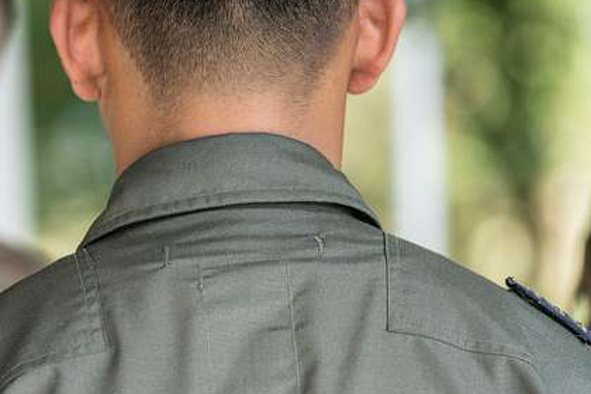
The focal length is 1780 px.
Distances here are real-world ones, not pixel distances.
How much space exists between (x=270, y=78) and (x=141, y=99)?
0.36 ft

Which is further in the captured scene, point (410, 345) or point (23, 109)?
point (23, 109)

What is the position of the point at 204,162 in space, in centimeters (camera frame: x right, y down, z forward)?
(-7, -3, 141)

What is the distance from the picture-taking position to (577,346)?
58.1 inches

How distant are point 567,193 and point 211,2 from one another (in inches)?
381

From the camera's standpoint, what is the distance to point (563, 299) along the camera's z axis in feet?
31.1

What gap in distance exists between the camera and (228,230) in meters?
1.41

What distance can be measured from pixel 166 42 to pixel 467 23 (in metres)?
7.22

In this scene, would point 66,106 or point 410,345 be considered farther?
point 66,106

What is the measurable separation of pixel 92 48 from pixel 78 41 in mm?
13

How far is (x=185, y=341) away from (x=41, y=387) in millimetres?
116

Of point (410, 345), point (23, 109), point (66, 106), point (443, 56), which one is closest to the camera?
point (410, 345)

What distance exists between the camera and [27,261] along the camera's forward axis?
305 cm

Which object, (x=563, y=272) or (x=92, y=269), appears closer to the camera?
(x=92, y=269)

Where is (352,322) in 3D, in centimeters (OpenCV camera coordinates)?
(4, 10, 139)

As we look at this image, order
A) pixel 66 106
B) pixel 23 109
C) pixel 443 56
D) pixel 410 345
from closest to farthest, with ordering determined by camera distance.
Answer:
pixel 410 345
pixel 23 109
pixel 443 56
pixel 66 106

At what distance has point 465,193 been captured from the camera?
1111 cm

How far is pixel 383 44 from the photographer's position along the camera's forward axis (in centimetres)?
151

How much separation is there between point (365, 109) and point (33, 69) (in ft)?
14.8

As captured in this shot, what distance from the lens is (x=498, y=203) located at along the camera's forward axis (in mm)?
10304

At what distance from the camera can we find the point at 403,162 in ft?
33.5

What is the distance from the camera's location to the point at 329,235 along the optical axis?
1420 mm

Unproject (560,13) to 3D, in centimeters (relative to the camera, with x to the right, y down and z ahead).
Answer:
(128, -89, 869)
